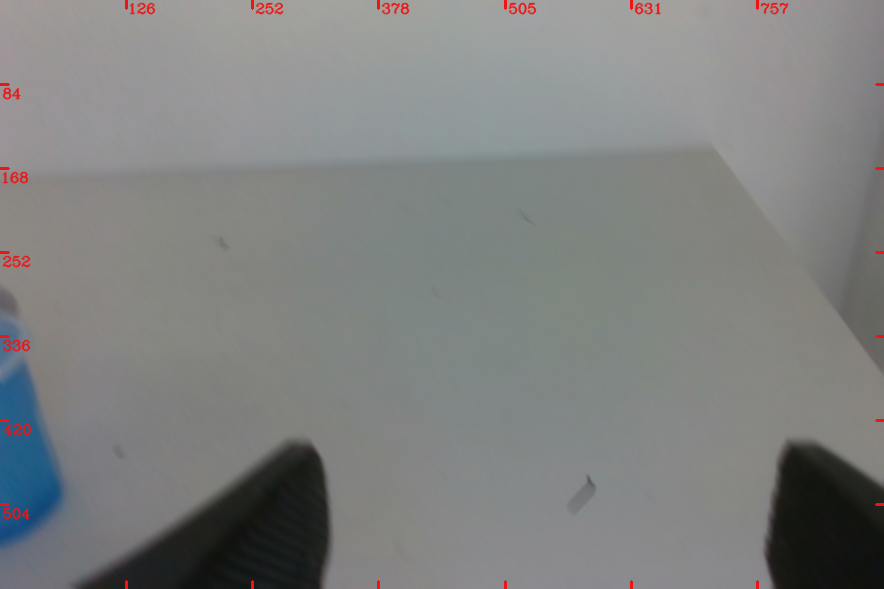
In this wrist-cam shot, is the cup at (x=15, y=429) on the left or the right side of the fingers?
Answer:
left
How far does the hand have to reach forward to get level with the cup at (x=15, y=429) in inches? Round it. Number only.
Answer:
6
